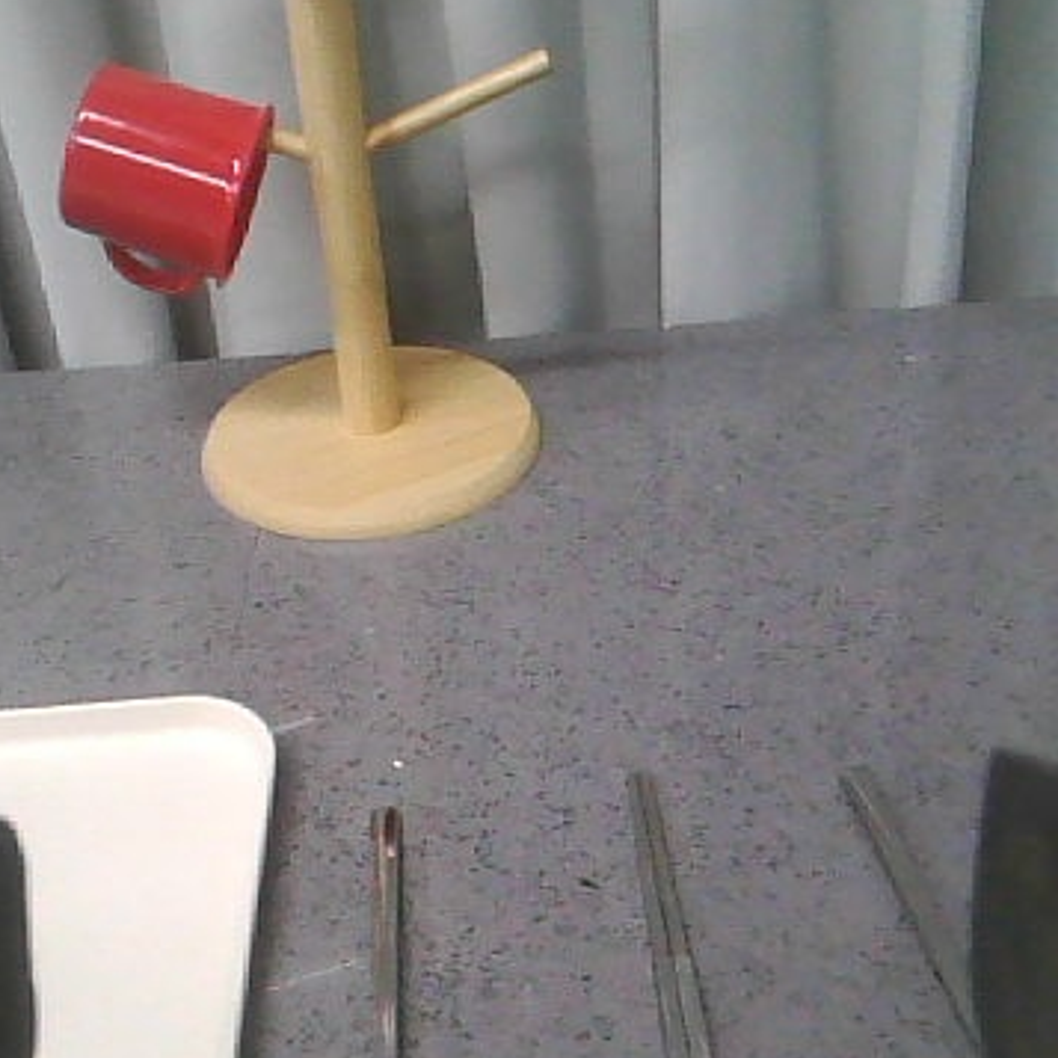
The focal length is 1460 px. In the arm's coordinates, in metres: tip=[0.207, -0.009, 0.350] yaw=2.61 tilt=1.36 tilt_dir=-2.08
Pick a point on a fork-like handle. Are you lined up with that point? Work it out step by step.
Fork-like handle: pixel (389, 813)
Going straight down, the gripper lands: below the image
Offset right in the image ≈ -0.062 m
Offset up in the image ≈ 0.255 m
Image right, in the arm's axes = (cos(yaw), sin(yaw)) = (cos(2.61), sin(2.61)) = (-0.862, 0.507)
Image up, in the arm's axes = (-sin(yaw), cos(yaw)) = (-0.507, -0.862)
Move = offset right × image right + offset up × image up = -0.062 × (-0.862, 0.507) + 0.255 × (-0.507, -0.862) = (-0.076, -0.251) m
Target = tip + move = (0.207, -0.009) + (-0.076, -0.251) = (0.131, -0.260) m
Distance to move = √((-0.076)² + (-0.251)²) = 0.262 m
Lined up (within 0.02 m)? 0.262 ≥ 0.02, so no
